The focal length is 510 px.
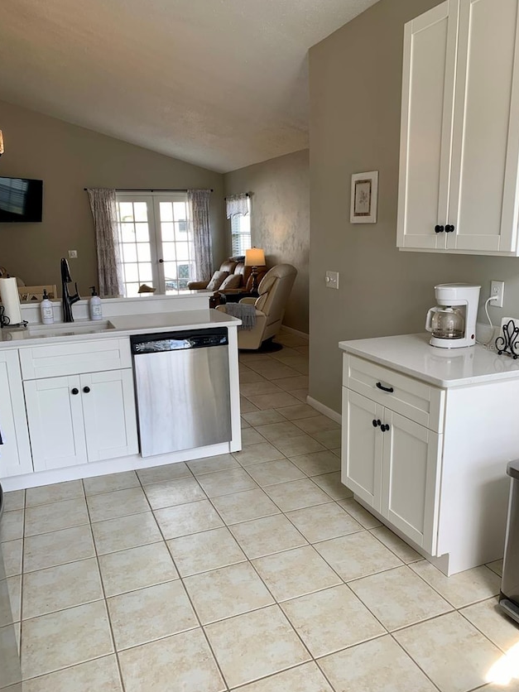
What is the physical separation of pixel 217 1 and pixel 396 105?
50.7 inches

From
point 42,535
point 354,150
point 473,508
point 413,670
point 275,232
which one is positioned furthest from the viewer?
point 275,232

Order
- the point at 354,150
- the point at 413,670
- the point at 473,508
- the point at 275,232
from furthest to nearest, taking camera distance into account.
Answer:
the point at 275,232 > the point at 354,150 > the point at 473,508 > the point at 413,670

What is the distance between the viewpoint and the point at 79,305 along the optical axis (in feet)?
11.1

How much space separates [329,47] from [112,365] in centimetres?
251

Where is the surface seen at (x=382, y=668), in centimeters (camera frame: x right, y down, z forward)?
(41, 107, 169)

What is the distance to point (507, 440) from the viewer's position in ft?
6.86

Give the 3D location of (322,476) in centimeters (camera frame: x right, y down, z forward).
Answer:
(37, 78, 303)

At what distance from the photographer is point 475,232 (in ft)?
6.69

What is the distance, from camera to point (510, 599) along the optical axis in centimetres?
192

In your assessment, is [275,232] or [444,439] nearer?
[444,439]

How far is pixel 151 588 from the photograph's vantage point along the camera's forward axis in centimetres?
210

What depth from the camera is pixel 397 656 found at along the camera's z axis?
174 cm

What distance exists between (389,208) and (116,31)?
2811 millimetres

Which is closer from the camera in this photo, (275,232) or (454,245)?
(454,245)

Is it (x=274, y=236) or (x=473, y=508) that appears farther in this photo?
(x=274, y=236)

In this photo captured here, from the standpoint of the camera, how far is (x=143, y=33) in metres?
3.97

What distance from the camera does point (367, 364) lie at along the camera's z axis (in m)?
2.35

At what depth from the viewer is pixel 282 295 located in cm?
597

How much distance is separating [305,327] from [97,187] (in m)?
4.31

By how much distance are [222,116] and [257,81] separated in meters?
1.43

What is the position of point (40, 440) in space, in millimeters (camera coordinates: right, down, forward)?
(-1232, 532, 2852)

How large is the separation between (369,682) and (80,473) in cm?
204
